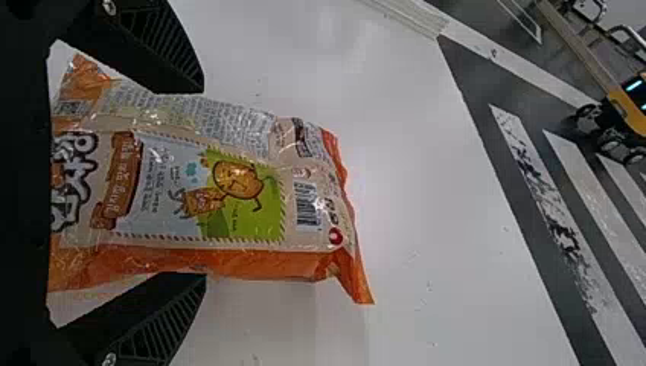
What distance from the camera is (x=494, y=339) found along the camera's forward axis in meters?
0.333

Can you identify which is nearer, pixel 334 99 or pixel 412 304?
pixel 412 304

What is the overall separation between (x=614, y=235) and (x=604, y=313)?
0.971m

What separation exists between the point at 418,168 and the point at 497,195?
15.1 centimetres

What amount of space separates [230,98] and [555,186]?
282.3 cm

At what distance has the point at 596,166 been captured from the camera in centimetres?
321.4

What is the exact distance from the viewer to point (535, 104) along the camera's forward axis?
333.8 cm

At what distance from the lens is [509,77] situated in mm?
3402

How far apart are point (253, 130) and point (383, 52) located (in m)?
0.389

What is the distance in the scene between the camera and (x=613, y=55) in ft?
22.974

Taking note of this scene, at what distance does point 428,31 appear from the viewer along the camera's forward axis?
27.50 inches

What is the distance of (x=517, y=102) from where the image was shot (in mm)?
3085

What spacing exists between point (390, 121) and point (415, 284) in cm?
23.0

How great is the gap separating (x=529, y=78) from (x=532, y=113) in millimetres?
866

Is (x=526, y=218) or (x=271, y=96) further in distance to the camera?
(x=526, y=218)

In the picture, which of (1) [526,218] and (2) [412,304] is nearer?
(2) [412,304]

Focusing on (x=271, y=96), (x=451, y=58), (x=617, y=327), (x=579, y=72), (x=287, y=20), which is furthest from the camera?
(x=579, y=72)

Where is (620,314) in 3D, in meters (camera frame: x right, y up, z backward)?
(1.742, -0.794, -1.957)

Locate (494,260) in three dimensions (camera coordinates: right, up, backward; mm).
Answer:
(202, -95, -401)

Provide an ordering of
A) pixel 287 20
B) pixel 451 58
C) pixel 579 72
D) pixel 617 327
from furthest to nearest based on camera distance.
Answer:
pixel 579 72
pixel 451 58
pixel 617 327
pixel 287 20

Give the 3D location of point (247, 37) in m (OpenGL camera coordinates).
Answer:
(-0.101, 0.180, -0.411)

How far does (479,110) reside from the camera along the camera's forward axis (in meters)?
2.556

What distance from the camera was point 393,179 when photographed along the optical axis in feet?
1.292
